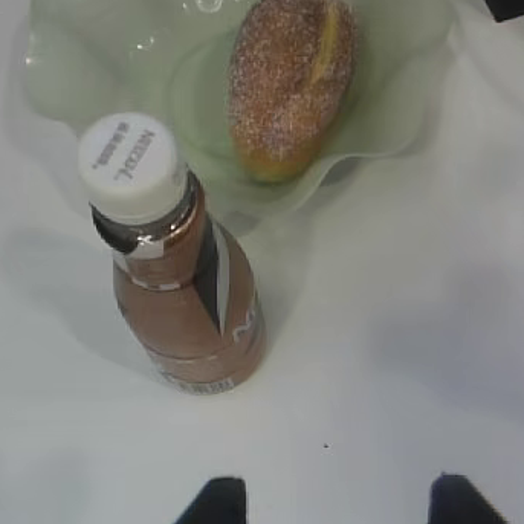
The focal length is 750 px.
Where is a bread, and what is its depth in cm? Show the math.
Position in the image: (292, 66)
Opposite edges: (231, 66), (341, 102)
Apparent size = sqrt((341 - 231)**2 + (102 - 66)**2) = 116 px
Actual size ~ 5.7 cm
Depth = focal length * actual size / apparent size = 750 * 5.7 / 116 = 36.9 cm
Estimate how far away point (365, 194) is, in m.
0.41
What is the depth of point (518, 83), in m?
0.43
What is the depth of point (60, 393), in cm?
37.1
